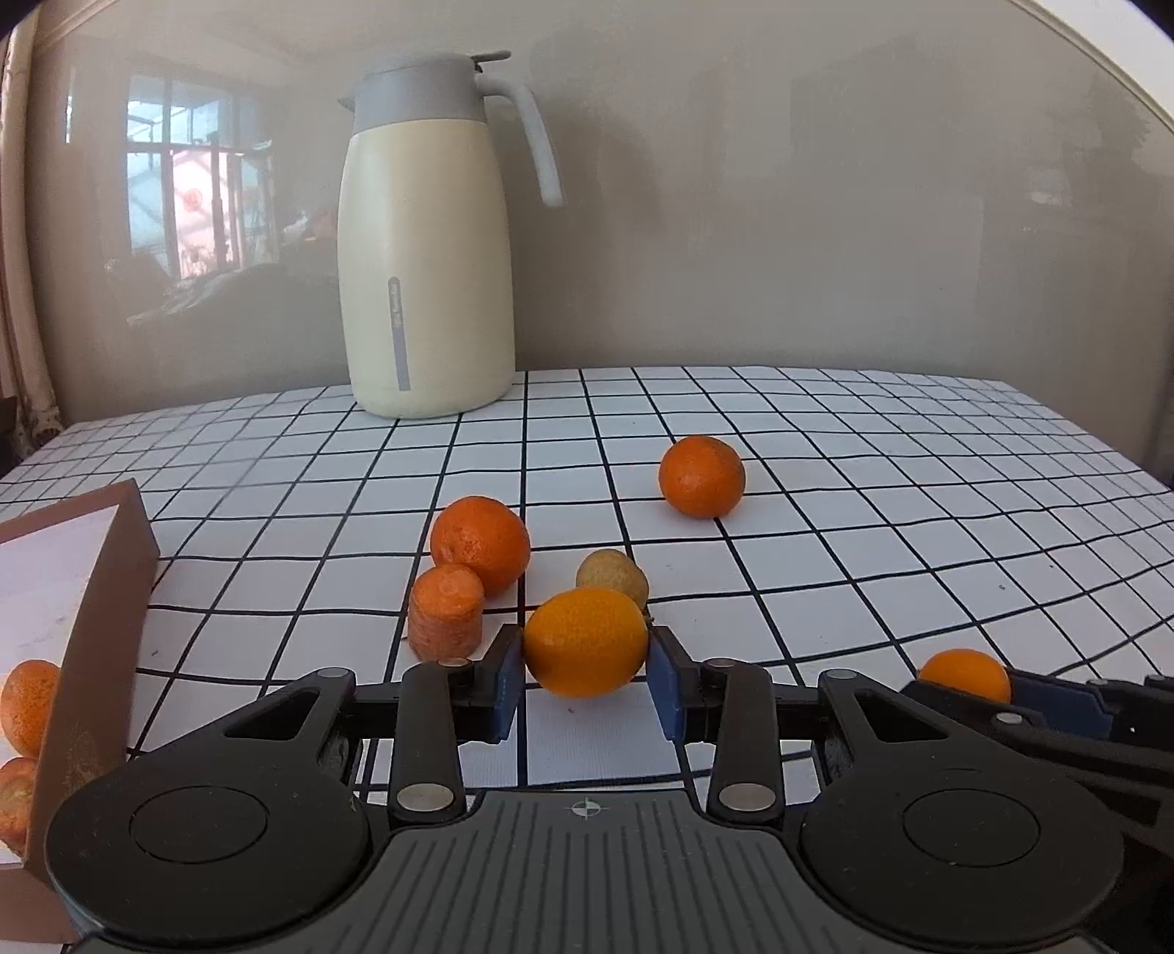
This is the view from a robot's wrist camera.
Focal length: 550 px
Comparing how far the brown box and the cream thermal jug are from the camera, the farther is the cream thermal jug.
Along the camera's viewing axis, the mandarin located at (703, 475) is 0.246 metres out.
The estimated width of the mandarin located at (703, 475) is 0.041 metres.
